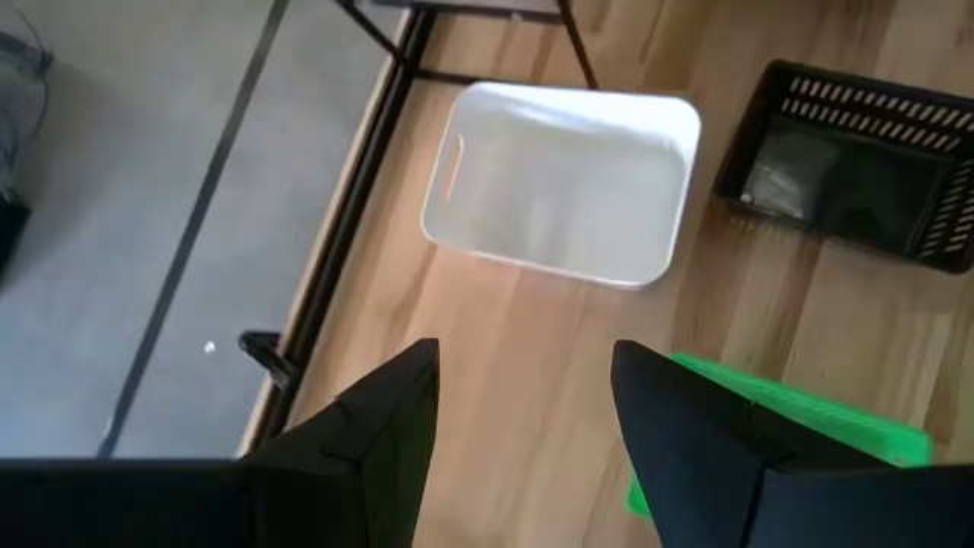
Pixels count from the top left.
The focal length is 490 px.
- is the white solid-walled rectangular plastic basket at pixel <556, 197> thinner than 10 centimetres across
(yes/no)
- no
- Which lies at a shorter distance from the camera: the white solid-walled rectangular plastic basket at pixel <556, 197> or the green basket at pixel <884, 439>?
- Of the two, the white solid-walled rectangular plastic basket at pixel <556, 197> and the green basket at pixel <884, 439>, the one nearest the camera is the green basket.
